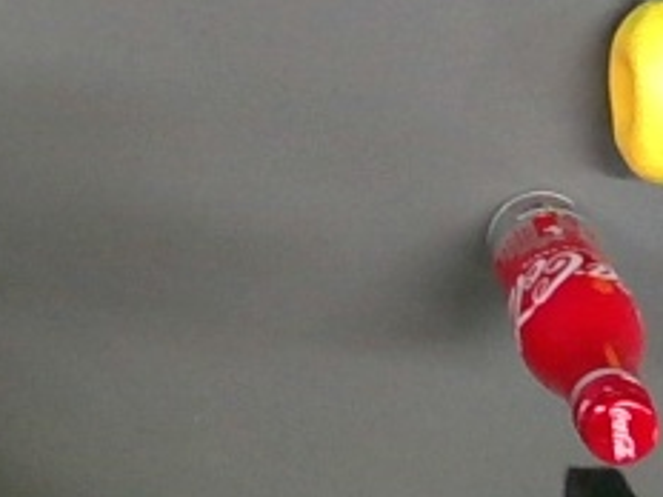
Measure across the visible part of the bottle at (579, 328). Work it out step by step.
Real size ≈ 5.3 cm
Opposite edges: (521, 357), (636, 300)
Size in the image = √((636 − 521)² + (357 − 300)²) = 128 px
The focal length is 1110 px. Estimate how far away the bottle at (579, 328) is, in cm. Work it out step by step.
Distance = focal length × real size / size in the image = 1110 × 5.3 / 128 = 46.0 cm
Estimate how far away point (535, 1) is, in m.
0.528
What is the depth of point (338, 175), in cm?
55.3
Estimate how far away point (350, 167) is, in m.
0.552
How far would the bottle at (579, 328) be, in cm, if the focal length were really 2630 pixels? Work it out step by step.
Distance = focal length × real size / size in the image = 2630 × 5.3 / 128 = 108.9 cm
